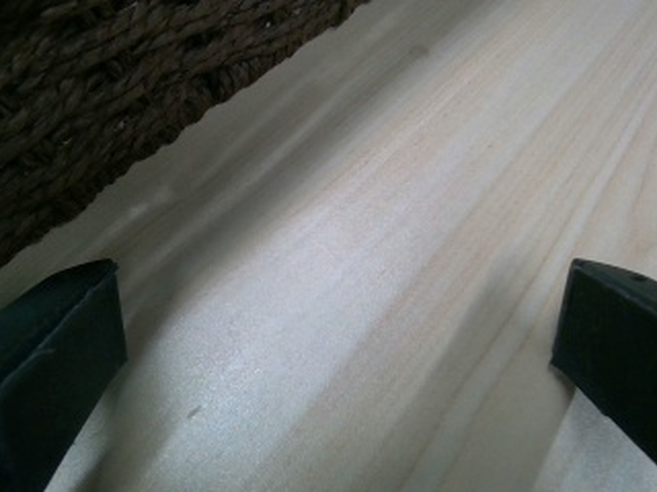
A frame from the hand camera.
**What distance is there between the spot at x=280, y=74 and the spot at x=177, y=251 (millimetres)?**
63 millimeters

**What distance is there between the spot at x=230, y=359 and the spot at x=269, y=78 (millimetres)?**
83 millimeters

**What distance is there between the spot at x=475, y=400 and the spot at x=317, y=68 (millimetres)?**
100 millimeters

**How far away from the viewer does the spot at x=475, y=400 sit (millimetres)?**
94 millimeters

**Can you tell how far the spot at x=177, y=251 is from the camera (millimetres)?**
104 millimeters

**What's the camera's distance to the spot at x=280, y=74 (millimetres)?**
132 millimeters

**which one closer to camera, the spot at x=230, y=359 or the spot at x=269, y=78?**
the spot at x=230, y=359

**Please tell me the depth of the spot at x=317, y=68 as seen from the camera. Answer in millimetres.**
134 millimeters

